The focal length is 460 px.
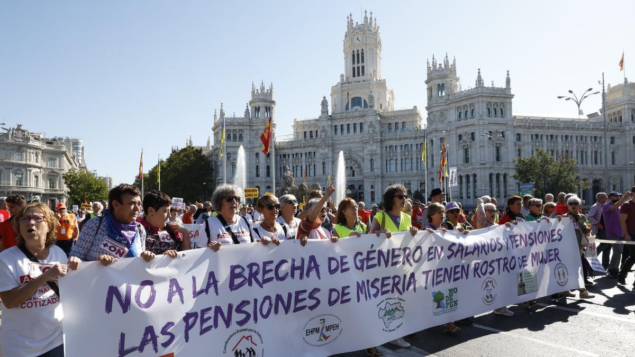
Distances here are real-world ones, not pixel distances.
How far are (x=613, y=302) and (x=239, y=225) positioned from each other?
24.9 feet

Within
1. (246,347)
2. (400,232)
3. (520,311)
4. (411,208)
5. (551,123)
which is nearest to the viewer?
(246,347)

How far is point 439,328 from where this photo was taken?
744 centimetres

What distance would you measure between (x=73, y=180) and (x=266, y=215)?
69209mm

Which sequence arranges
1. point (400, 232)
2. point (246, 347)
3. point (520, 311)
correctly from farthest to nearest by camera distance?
point (520, 311)
point (400, 232)
point (246, 347)

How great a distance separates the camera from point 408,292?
6.56m

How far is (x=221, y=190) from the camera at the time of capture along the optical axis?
5.87 metres

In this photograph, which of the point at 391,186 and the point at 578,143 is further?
the point at 578,143

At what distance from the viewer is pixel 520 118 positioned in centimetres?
7262

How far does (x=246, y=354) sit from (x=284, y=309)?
0.66 m

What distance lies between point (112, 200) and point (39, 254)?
85 centimetres

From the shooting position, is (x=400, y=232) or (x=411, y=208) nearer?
(x=400, y=232)

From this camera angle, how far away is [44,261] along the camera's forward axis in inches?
155

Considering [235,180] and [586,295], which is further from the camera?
[235,180]

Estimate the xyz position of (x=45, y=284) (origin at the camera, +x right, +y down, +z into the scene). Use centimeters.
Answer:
(-232, 91, 392)

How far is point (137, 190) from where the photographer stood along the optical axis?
4.60 metres

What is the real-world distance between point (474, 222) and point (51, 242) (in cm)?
1127

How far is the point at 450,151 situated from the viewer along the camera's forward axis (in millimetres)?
69875

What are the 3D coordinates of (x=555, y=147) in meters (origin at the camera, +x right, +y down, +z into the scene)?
(37.89, -4.89, 73.19)

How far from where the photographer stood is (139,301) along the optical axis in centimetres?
456

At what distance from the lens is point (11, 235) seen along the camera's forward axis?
6758mm

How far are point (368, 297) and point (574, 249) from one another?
530cm

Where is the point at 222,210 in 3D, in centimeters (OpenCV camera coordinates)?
(-121, 40, 583)
